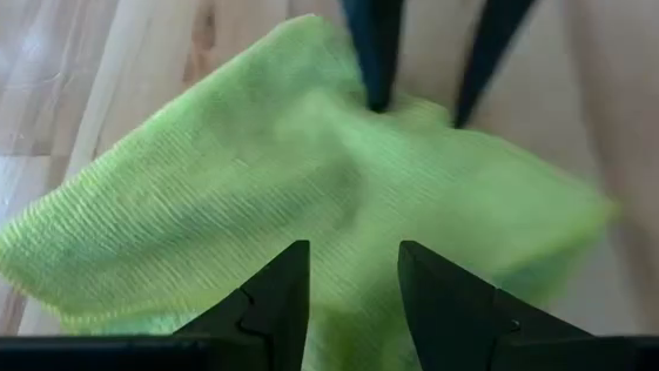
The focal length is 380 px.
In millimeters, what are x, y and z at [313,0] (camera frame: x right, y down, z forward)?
(-8, -91, 189)

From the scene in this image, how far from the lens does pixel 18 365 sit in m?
0.034

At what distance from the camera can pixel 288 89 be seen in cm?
15.8

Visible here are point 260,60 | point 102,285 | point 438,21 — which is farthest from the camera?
point 438,21

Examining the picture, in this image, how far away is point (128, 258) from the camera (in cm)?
13.3

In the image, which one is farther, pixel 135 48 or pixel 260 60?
pixel 135 48

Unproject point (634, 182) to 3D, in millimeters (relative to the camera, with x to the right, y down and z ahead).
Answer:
(115, -1, 143)

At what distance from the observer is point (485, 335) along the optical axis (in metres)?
0.061

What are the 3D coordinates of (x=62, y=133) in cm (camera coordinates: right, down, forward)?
(-12.0, -2.3, 16.9)

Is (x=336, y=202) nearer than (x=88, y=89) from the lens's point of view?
Yes

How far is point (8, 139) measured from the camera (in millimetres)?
169

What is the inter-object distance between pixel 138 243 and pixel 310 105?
0.083 meters

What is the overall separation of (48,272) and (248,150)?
0.267 feet

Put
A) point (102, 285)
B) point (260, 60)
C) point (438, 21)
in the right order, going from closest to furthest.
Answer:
point (102, 285), point (260, 60), point (438, 21)

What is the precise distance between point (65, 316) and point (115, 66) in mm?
116

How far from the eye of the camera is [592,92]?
0.521 ft

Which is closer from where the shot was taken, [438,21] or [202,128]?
[202,128]

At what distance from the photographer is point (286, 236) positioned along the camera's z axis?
13.7 cm

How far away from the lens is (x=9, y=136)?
0.557ft

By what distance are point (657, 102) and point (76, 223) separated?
0.228m

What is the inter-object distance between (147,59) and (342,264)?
137 mm

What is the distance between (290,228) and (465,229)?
0.061 m

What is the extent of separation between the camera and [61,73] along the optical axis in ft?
0.597
